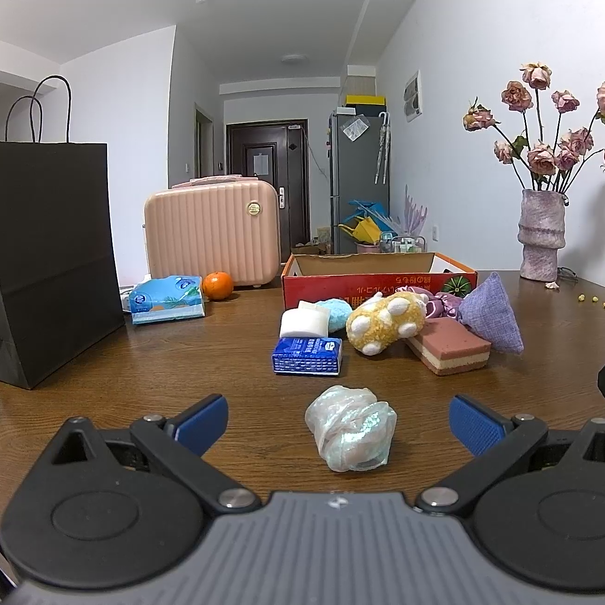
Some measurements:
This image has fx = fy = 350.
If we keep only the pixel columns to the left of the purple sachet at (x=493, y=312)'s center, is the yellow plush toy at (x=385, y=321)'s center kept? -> yes
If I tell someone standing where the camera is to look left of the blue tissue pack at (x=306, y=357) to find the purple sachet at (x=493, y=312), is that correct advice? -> no
